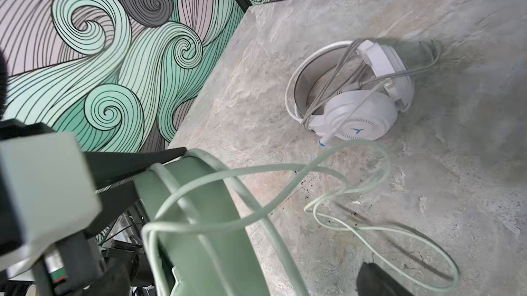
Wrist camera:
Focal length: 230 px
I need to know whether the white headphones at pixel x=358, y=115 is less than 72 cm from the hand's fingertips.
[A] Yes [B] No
[A]
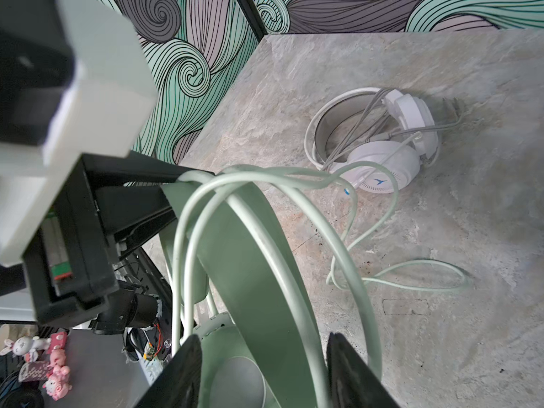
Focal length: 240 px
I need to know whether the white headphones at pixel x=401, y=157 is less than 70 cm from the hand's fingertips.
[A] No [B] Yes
[B]
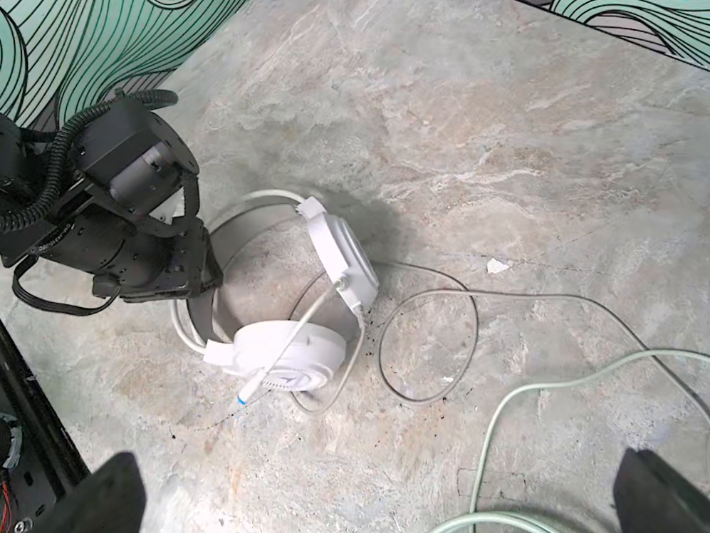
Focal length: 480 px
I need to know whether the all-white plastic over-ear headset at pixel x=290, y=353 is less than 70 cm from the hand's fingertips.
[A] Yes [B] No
[A]
